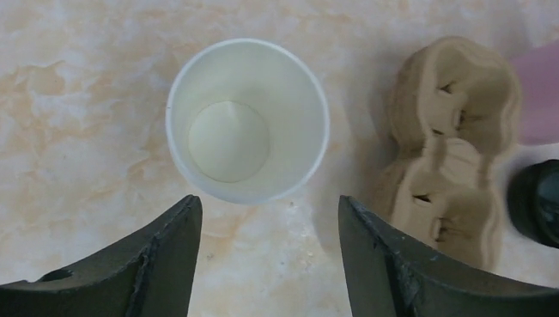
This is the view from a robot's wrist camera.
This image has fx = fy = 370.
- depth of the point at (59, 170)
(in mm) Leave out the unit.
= 295
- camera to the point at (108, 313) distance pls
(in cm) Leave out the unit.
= 6.3
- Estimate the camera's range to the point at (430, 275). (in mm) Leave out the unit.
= 74
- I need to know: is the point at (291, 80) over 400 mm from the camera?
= no
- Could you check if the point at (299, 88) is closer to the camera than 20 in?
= yes
